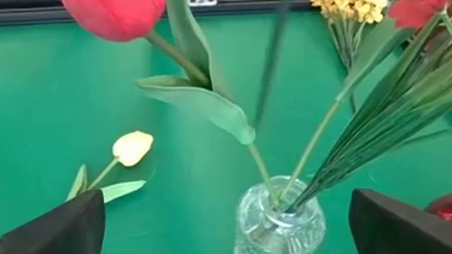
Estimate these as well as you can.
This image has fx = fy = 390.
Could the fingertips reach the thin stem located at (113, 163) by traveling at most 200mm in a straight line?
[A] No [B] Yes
A
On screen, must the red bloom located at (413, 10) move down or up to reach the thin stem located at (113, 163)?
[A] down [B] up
A
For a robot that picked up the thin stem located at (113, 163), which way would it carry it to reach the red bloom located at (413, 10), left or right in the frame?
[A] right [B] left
A
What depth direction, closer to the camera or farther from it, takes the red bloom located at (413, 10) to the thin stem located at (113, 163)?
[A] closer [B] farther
B
